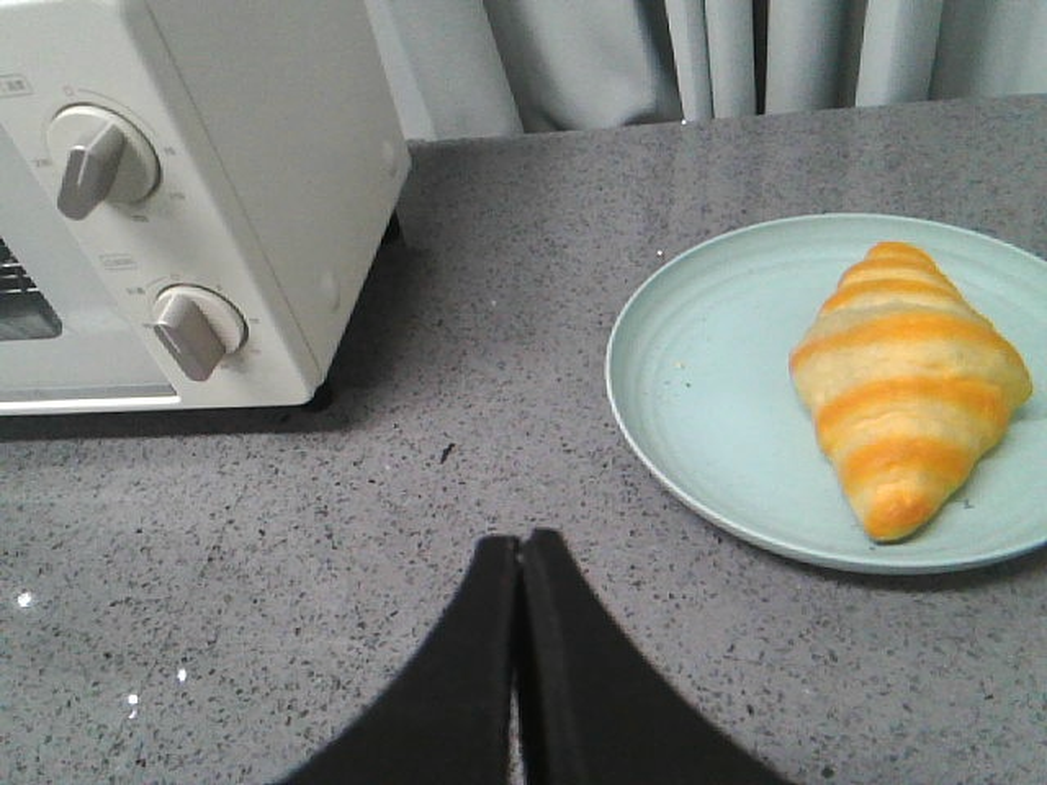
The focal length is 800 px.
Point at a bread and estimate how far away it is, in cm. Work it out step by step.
Position in the image: (910, 383)
Opposite edges: (819, 310), (969, 472)
Span in pixels = √((969 − 819)² + (472 − 310)²) = 221 px
True span ≈ 8.5 cm
Distance from the camera = focal length × true span ÷ span in pixels = 800 × 8.5 ÷ 221 = 30.8 cm
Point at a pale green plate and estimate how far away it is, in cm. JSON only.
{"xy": [707, 408], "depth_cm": 34.6}
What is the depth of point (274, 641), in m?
0.30
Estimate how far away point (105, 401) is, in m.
0.36
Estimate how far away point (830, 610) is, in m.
0.28
